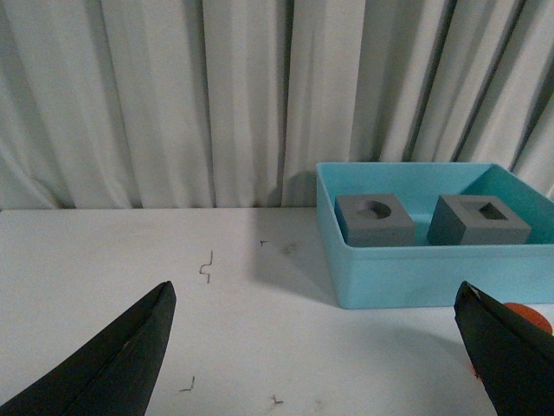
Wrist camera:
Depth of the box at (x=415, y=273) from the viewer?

around 0.403 m

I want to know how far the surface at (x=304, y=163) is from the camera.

around 0.592 m

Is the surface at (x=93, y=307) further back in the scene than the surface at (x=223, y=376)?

yep

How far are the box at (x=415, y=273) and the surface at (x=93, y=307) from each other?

around 0.402 m

